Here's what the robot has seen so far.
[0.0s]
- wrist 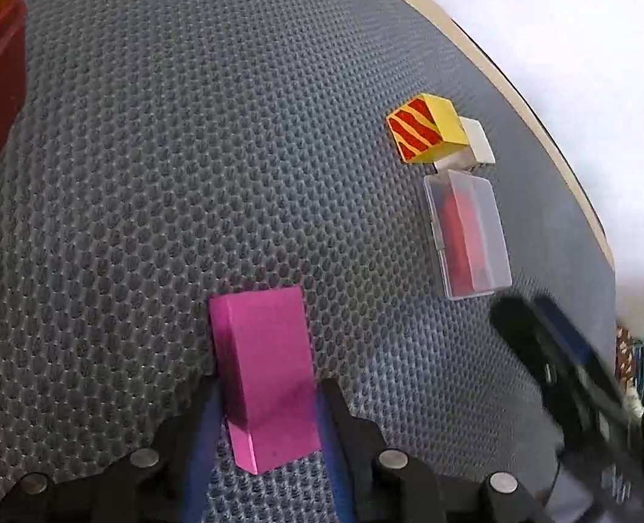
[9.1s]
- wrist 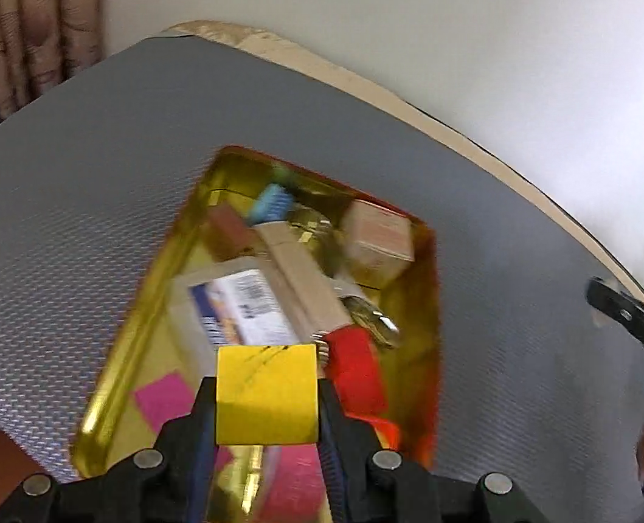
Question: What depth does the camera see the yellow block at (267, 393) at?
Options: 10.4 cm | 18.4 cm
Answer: 10.4 cm

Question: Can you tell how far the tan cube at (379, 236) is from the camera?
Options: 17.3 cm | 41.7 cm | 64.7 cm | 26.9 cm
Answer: 26.9 cm

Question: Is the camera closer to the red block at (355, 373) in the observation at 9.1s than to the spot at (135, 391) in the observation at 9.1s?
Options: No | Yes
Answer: No

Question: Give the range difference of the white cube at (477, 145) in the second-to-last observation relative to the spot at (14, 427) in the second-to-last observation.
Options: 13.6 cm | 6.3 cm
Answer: 13.6 cm

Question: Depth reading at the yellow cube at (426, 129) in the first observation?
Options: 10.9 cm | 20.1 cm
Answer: 20.1 cm

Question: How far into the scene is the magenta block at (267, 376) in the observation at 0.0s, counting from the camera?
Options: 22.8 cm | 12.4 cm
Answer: 12.4 cm

